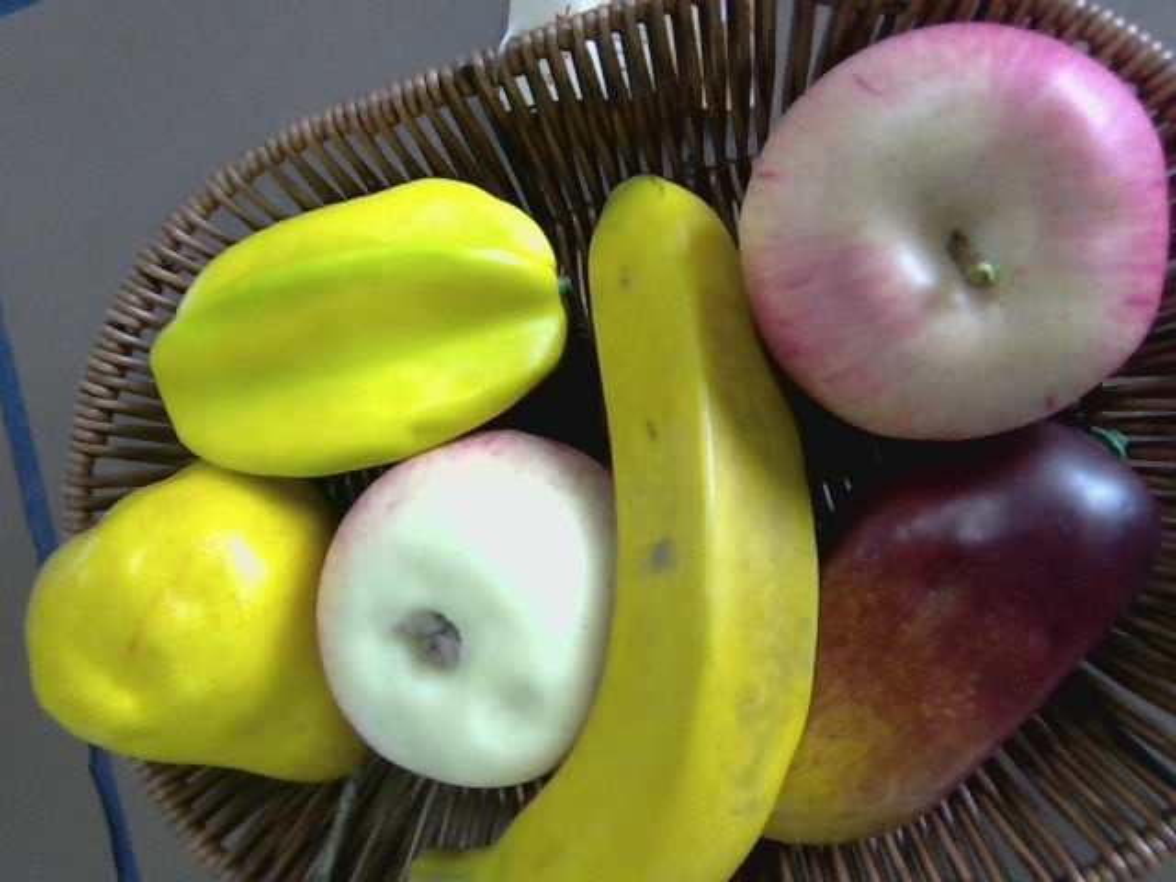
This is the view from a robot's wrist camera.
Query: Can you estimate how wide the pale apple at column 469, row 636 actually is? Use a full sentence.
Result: Width-wise, the pale apple at column 469, row 636 comes in at 6cm.
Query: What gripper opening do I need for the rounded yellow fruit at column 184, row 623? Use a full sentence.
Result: The width of the rounded yellow fruit at column 184, row 623 is 6cm.
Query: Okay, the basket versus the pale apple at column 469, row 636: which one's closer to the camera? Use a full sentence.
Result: Comparing the basket with the pale apple at column 469, row 636, the nearer to the camera is the pale apple.
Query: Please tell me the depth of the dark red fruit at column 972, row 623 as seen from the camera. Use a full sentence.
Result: The distance between the lens and the dark red fruit at column 972, row 623 is 17cm.
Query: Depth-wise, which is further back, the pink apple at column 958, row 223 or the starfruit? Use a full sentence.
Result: Of the two, the pink apple at column 958, row 223 and the starfruit, the farther is the starfruit.
